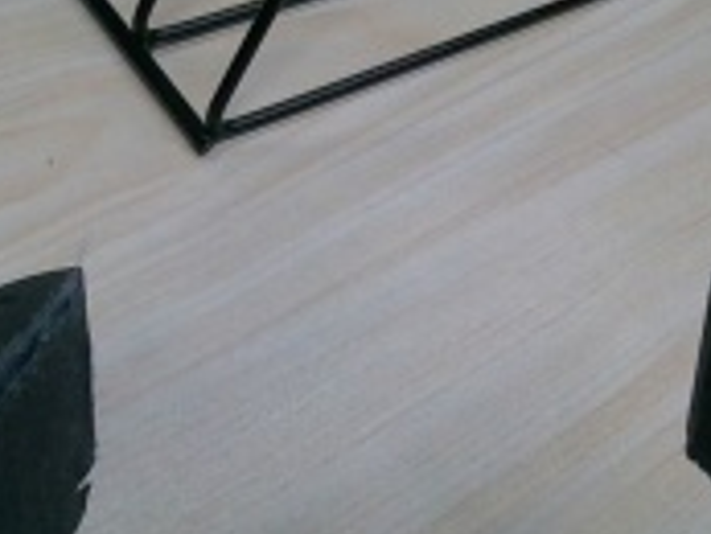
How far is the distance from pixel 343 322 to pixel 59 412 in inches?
3.47

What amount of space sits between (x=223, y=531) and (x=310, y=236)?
0.208 ft

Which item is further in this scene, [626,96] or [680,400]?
[626,96]

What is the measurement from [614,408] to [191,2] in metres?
0.137

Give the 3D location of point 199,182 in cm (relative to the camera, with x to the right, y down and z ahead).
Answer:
(-3.3, -1.7, 18.5)

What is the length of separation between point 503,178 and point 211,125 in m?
0.065

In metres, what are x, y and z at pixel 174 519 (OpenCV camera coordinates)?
(-0.029, 0.041, 0.143)

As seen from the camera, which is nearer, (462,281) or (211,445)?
(211,445)

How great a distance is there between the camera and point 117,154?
0.608 feet

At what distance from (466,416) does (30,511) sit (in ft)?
0.318

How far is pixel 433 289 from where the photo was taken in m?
0.178

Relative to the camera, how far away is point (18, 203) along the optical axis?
6.86 inches

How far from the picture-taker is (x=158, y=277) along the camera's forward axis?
169 millimetres

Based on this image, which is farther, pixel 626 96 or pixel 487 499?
pixel 626 96

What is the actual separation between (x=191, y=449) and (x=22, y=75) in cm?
9.6

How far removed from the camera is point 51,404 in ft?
0.273

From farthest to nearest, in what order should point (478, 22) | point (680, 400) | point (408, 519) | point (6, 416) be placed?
point (478, 22), point (680, 400), point (408, 519), point (6, 416)

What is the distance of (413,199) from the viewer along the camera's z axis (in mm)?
191

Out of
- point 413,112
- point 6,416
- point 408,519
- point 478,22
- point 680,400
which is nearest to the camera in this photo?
point 6,416

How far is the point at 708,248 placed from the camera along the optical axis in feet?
0.644

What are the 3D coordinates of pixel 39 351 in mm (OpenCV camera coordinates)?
(-29, 8, 81)

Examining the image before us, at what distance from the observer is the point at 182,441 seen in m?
0.151

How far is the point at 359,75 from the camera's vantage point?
0.688 feet
